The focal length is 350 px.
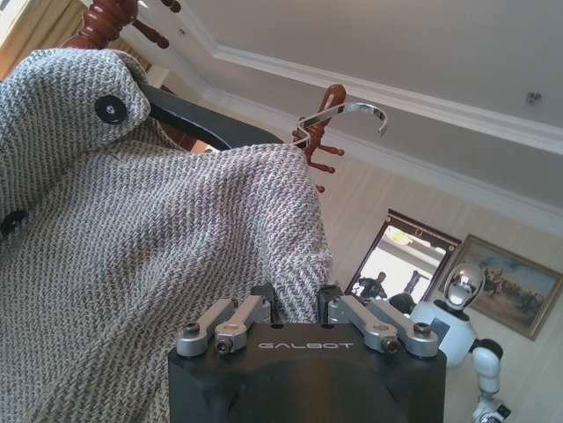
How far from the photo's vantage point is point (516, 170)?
278.0 centimetres

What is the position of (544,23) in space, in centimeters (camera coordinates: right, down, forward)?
(129.3, -92.7, 166.2)

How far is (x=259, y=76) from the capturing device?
387.9cm

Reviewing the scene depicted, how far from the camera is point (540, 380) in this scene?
2.744 m

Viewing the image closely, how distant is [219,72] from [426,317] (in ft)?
13.218

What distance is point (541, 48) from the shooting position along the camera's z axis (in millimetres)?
1795

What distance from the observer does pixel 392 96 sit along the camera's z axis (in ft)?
9.508

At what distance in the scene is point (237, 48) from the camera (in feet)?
12.527

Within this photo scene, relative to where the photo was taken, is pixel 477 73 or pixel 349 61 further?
pixel 349 61

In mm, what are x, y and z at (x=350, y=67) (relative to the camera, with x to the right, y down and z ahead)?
(626, -1262, 2952)

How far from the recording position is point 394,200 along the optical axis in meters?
3.685

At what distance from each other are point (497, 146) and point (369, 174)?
1.439 metres

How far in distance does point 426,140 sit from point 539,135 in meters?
0.927

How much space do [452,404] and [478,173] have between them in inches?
80.88

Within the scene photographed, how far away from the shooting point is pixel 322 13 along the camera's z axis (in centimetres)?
248.8

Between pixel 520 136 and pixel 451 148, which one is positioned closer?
pixel 520 136
